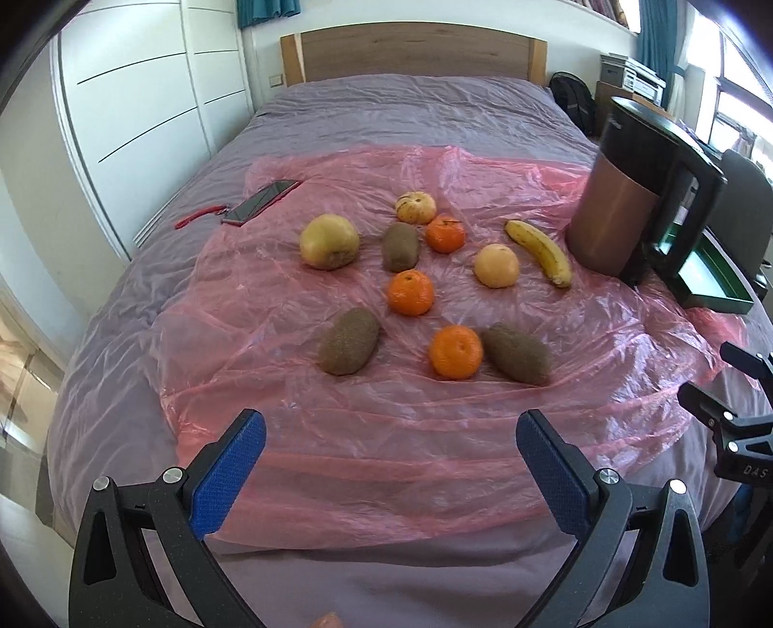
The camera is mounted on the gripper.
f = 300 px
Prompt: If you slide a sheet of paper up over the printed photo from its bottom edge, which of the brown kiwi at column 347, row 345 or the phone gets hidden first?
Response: the brown kiwi

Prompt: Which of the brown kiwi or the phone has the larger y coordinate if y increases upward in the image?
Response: the phone

